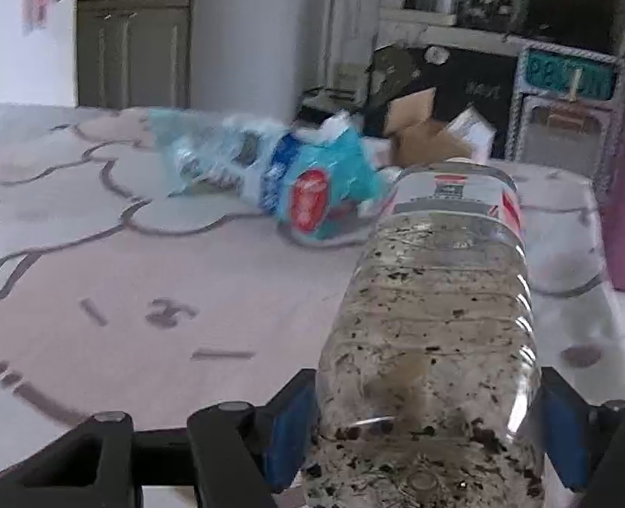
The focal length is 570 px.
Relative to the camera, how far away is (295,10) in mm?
2324

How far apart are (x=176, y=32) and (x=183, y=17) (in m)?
0.075

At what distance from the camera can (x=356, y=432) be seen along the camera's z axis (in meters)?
0.122

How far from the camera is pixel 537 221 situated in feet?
1.653

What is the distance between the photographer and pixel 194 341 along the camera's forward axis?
0.329 meters

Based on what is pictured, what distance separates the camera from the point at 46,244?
17.24 inches

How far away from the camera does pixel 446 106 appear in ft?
7.027

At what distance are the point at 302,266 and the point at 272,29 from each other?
206.1 cm

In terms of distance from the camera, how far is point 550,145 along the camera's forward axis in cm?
195.1

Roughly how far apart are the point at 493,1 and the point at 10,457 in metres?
2.222

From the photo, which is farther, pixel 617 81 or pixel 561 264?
pixel 617 81

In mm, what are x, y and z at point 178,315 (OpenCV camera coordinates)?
(-87, 39, 353)

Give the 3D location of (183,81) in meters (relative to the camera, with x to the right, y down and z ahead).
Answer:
(-0.622, -0.785, 2.494)

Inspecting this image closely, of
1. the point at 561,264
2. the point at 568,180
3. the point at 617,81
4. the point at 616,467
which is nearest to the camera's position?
the point at 616,467

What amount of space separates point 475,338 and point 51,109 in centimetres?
95.8

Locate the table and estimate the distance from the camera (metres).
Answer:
[51, 303], 0.359 metres

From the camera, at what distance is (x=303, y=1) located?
7.691 ft

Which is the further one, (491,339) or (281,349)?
(281,349)
